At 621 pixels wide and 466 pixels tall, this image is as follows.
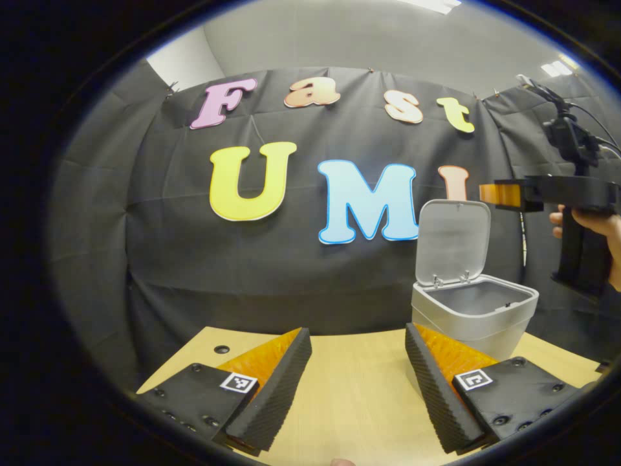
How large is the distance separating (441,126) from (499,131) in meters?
0.48

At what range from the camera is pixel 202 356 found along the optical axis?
511mm

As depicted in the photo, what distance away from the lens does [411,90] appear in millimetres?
682

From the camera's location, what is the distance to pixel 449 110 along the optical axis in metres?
0.68

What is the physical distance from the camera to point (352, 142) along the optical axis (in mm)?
694

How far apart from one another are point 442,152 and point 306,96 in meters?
0.64

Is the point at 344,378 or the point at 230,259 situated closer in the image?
the point at 344,378

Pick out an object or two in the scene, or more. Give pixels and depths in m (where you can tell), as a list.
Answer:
- light wooden table [350,395]: 0.347 m
- pale grey desktop bin [473,314]

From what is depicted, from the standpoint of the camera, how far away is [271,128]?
2.309ft

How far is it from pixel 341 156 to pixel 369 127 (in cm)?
19.1

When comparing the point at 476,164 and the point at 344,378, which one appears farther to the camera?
the point at 476,164

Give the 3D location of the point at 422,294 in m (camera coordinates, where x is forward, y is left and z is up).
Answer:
(0.352, -0.218, -0.141)

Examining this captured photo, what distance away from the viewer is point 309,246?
2.271ft

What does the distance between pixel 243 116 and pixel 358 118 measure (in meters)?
0.47

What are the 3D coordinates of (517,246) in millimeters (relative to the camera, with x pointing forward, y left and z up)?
(639, -1016, -67)

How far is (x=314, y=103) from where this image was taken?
2.326 ft

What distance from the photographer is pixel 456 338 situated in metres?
0.21
